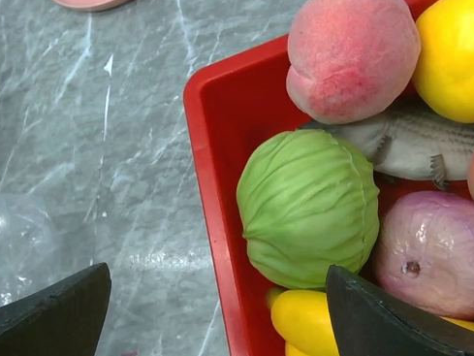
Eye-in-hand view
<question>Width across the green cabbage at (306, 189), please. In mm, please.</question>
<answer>78</answer>
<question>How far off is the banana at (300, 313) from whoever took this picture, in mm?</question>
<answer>207</answer>
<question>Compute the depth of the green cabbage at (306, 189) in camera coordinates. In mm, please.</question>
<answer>196</answer>
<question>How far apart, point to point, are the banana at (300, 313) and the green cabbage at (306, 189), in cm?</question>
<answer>7</answer>
